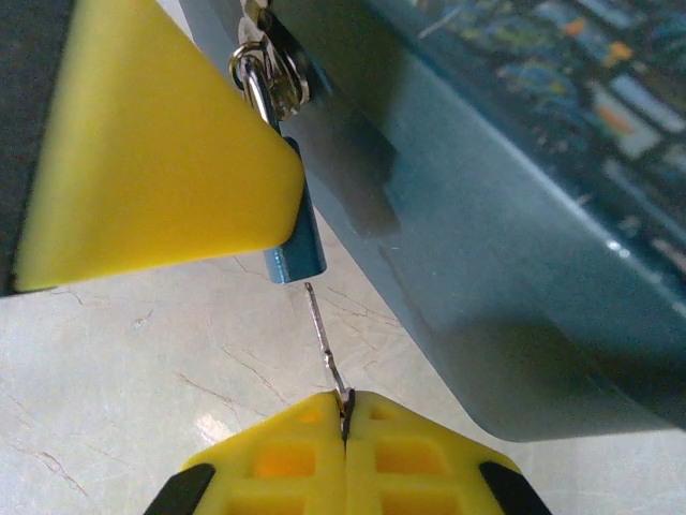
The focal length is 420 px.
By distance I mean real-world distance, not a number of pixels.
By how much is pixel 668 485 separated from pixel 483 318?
0.323 ft

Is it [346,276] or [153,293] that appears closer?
[346,276]

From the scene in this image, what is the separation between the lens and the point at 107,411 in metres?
0.176

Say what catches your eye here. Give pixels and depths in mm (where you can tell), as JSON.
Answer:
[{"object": "padlock", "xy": [300, 251], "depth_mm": 72}, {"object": "key", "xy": [325, 338]}]

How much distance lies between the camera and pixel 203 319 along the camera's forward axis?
0.171m

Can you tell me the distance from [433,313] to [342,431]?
0.028m

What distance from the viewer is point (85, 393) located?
18.2cm

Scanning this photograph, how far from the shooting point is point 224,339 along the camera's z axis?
166mm

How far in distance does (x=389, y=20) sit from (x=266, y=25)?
42 mm

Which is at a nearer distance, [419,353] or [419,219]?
[419,219]

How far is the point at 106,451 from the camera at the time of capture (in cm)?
17.2

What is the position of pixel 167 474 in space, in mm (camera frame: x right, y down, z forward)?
(-65, 83, 160)

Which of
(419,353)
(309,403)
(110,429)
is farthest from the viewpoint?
(110,429)

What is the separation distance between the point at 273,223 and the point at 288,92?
0.032m

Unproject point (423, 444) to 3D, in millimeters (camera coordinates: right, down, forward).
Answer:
(14, 31, 71)

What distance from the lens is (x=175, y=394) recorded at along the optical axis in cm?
16.7

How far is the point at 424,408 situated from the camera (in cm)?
13.5

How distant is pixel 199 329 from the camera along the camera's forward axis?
170 mm
